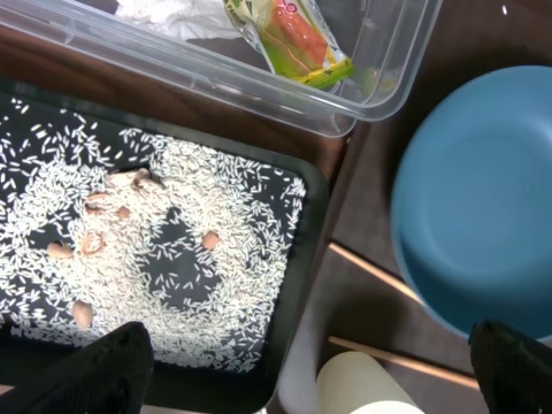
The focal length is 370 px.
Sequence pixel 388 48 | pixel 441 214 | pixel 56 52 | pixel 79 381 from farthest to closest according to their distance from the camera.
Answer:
pixel 441 214 → pixel 56 52 → pixel 388 48 → pixel 79 381

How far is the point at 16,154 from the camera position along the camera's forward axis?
0.884ft

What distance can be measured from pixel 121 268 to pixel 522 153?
1.096 ft

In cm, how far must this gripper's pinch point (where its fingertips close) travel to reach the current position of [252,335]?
21.7

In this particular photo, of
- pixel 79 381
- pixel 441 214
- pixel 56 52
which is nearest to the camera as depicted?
pixel 79 381

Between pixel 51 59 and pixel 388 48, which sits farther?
pixel 51 59

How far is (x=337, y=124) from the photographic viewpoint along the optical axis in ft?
0.92

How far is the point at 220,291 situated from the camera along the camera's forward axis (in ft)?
0.96

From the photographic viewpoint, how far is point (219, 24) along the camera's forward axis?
251 millimetres

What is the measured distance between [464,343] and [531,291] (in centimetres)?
7.3

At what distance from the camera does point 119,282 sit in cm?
28.5

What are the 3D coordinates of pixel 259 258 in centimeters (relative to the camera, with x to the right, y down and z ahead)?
(-1.2, 4.0, 29.2)

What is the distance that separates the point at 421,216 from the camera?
0.29 metres

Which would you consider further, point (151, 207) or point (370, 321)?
point (370, 321)

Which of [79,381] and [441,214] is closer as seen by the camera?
[79,381]

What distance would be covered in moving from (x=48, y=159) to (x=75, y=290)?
0.10 metres

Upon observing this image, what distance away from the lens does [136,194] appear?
277 millimetres

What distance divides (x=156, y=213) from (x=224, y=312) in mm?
92

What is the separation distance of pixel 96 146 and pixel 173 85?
6.9 centimetres

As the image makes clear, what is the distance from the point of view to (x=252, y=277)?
11.56 inches

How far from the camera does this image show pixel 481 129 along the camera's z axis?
29.2 centimetres

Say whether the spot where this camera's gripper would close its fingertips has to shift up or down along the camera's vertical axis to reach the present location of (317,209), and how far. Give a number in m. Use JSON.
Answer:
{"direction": "up", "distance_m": 0.032}

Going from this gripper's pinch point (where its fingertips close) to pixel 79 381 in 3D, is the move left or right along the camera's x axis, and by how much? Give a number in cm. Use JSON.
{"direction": "left", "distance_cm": 4.4}

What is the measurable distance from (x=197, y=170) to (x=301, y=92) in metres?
0.12

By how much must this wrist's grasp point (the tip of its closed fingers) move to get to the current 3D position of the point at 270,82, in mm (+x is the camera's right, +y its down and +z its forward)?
(-10, -102, 111)

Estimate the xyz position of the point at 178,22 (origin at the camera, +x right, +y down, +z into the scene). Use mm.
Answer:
(-62, -119, 247)

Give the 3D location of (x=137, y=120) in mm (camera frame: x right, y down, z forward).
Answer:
(-98, -62, 275)
